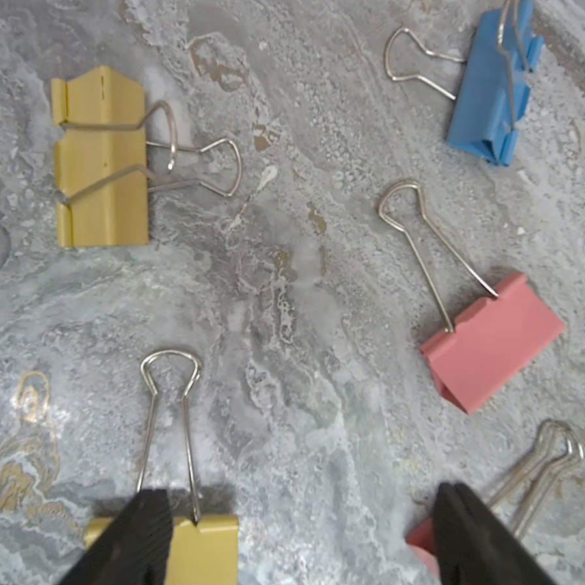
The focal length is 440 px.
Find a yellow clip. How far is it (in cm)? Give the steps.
Pixel: (102, 218)
Opposite edges: (54, 158), (145, 155)
Size in the image = √((145 − 54)² + (158 − 155)²) = 91 px
True size ≈ 2.9 cm
Depth = focal length × true size ÷ size in the image = 440 × 2.9 ÷ 91 = 14.0 cm
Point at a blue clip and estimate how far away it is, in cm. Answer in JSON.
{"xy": [492, 99], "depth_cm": 15.7}
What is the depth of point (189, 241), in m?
0.154
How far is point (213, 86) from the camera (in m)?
0.154
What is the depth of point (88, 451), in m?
0.149
